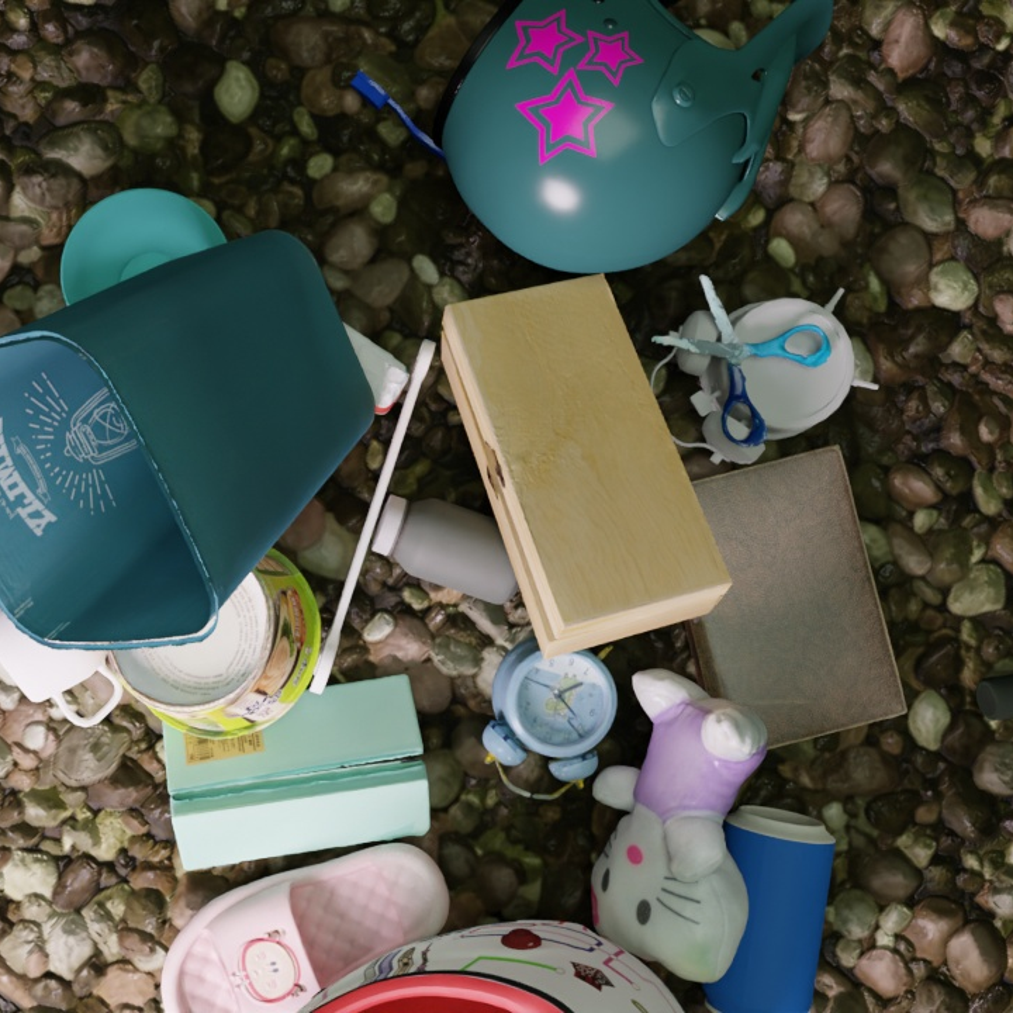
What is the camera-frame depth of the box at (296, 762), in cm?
95.0
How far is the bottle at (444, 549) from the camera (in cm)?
94.4
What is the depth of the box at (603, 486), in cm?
89.7
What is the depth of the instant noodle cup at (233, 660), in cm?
89.7
